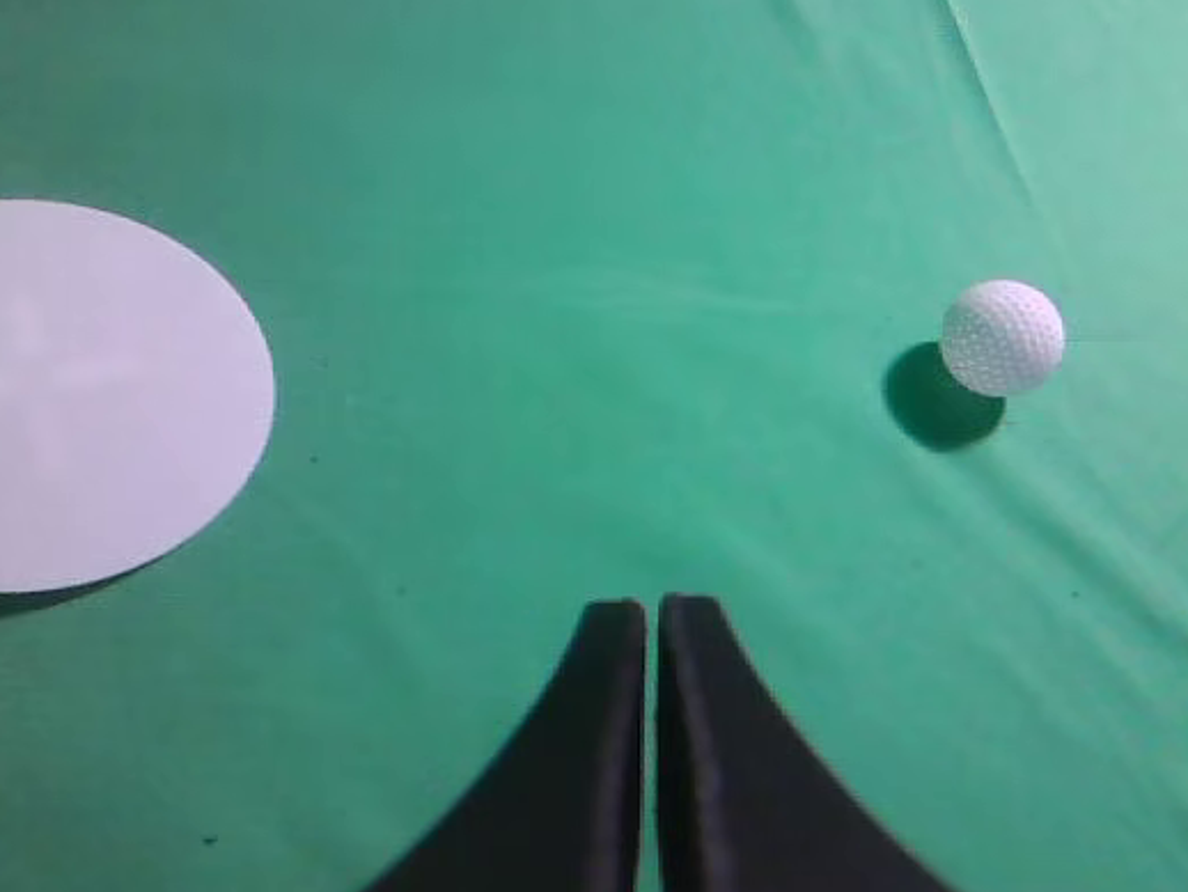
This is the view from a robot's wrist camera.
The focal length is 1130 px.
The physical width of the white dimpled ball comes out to 0.039 metres.
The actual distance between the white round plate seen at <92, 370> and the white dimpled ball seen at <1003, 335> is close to 0.272 metres.
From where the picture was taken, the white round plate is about 0.304 metres away.
